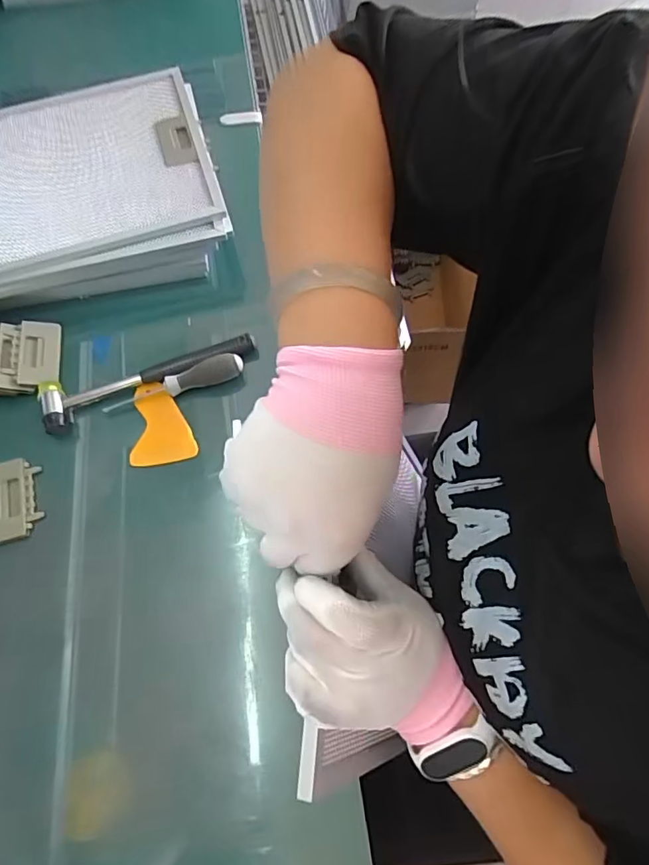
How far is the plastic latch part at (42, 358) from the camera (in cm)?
59.5
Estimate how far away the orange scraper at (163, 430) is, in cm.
55.9
